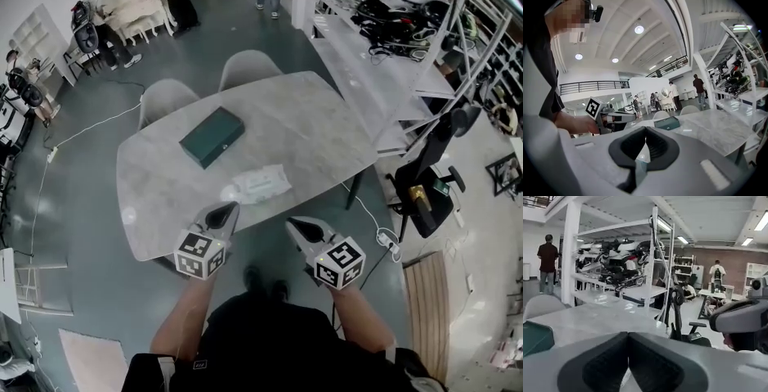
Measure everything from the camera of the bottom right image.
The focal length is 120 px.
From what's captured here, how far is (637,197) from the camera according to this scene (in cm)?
242.7

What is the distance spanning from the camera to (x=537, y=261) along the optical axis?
4.368 metres

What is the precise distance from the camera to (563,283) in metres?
2.471

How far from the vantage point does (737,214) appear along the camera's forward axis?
2597mm

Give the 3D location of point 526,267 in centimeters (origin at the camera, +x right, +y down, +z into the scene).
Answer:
(-530.0, -96.8, 392.3)

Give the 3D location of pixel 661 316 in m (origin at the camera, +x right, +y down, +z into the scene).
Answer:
(0.264, 0.357, 2.018)

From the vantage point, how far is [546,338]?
0.386 m

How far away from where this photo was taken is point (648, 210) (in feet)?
10.395

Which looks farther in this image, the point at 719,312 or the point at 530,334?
the point at 530,334

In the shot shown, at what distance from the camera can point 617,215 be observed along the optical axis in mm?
3586

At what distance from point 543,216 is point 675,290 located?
17.565 feet

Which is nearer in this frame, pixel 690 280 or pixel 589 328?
pixel 589 328

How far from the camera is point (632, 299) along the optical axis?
258.8 cm

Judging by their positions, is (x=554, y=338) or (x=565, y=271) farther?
(x=565, y=271)

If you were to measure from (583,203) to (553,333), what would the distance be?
3.680 metres

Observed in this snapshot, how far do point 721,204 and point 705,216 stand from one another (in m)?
0.808

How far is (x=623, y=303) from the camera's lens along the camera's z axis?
2328 mm

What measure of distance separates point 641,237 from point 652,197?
3.080 ft

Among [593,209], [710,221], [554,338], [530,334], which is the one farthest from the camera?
[710,221]

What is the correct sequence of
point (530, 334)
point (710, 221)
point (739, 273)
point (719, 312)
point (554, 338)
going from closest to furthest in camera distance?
point (719, 312) < point (530, 334) < point (554, 338) < point (710, 221) < point (739, 273)

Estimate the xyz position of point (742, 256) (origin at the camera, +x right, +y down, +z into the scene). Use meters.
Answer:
(4.421, -1.509, 4.797)

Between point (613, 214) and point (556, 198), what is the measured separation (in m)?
1.926

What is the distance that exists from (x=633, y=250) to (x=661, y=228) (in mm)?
499
